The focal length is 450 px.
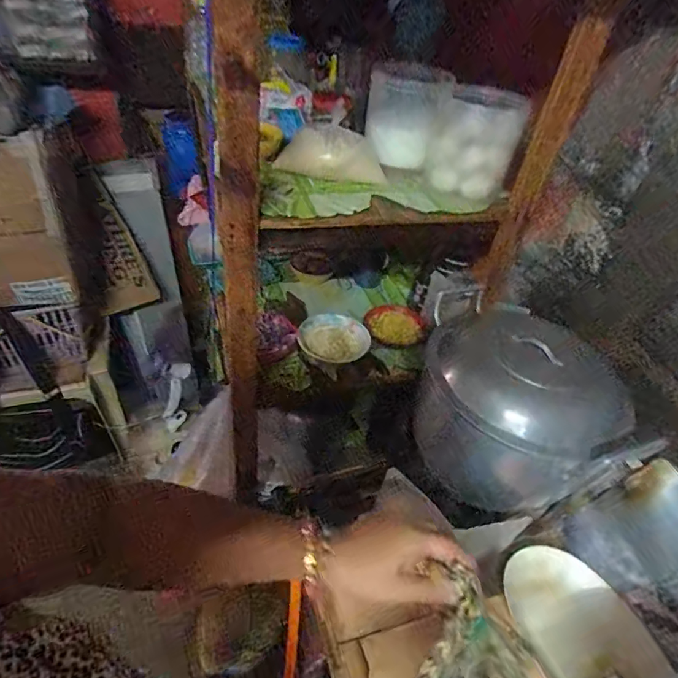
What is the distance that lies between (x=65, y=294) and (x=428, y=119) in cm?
99.1

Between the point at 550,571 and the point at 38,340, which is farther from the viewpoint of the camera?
the point at 38,340

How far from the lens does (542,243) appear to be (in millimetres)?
881

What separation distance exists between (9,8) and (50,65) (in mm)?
182

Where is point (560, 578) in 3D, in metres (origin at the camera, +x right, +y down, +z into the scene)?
(0.338, 0.365, 0.688)

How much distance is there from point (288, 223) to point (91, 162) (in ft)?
3.289

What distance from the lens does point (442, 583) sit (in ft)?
1.262

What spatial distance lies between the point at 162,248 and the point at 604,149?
127.8 centimetres

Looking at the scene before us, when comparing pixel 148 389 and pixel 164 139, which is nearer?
pixel 164 139

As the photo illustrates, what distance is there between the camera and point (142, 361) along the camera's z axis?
4.513 ft

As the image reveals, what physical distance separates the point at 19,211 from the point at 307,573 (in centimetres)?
110.8

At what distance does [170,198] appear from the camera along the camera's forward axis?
1397mm

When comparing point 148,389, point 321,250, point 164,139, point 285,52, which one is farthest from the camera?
point 148,389

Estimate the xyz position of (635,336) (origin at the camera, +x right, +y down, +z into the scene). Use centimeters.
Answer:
(46.2, -0.4, 70.2)

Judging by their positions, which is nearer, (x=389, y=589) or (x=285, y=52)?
(x=389, y=589)

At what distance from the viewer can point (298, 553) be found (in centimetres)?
41.2

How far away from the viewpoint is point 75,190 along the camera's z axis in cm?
128.4

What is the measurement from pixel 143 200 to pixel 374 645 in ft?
4.359

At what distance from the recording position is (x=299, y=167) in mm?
733

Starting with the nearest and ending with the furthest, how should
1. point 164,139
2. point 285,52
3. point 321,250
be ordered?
point 285,52 → point 321,250 → point 164,139

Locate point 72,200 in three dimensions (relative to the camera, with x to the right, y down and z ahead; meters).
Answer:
(-0.773, -0.401, 1.292)

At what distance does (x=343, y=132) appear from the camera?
71.5cm

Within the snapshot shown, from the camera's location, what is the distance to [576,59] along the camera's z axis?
60.1 centimetres
